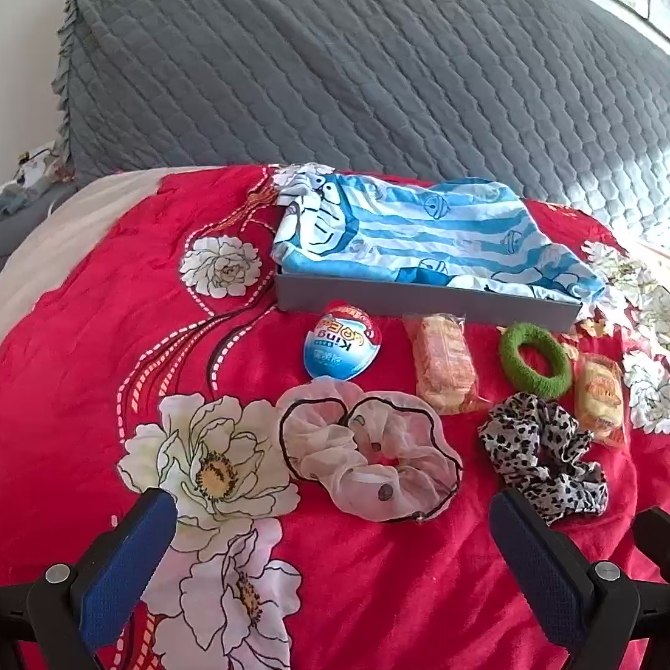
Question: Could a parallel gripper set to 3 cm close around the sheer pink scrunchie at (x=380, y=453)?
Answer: nope

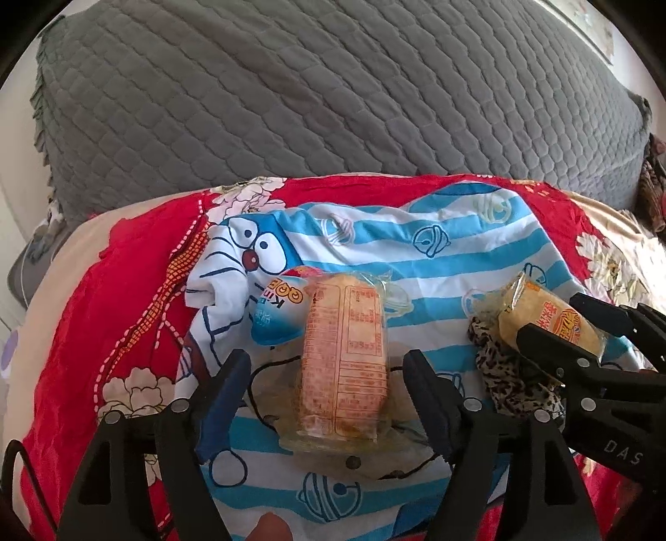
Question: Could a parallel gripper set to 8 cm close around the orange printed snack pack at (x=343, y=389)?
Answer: yep

